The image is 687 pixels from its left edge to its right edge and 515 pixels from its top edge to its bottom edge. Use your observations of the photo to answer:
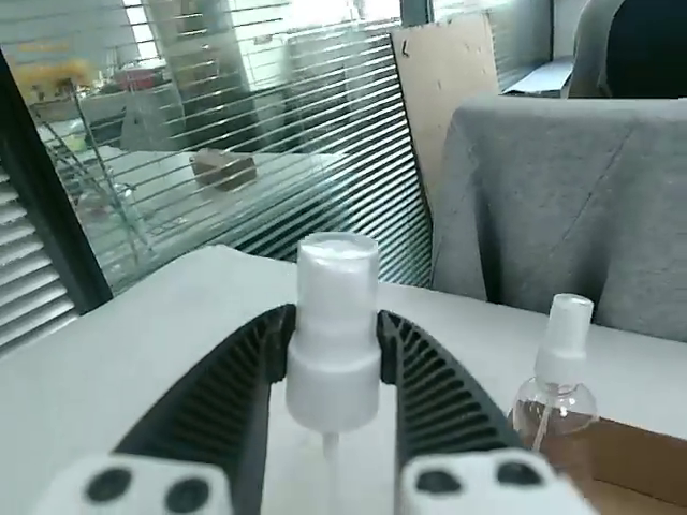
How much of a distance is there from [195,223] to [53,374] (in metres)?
0.357

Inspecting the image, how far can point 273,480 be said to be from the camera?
1.237ft

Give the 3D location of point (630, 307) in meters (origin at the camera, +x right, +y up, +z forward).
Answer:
(0.256, -0.046, 0.449)

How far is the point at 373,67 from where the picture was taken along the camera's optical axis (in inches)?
46.22

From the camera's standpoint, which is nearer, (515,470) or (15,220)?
(515,470)

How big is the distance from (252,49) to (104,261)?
45.5 centimetres

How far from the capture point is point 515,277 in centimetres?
53.3

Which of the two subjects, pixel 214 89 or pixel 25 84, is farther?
pixel 214 89

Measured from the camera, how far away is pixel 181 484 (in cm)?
7.3

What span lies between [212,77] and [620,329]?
71.5 cm

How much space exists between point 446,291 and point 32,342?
53.9cm

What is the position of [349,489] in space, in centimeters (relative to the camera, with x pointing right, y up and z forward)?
(-0.3, -17.3, 36.1)

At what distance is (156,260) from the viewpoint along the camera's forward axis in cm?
79.1

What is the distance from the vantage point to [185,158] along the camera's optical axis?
0.807 meters

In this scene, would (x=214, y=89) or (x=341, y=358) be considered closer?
(x=341, y=358)

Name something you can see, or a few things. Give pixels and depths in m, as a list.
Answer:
- capped bottle (558, 376): 0.243 m

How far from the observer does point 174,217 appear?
2.656ft

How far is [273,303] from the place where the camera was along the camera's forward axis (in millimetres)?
632
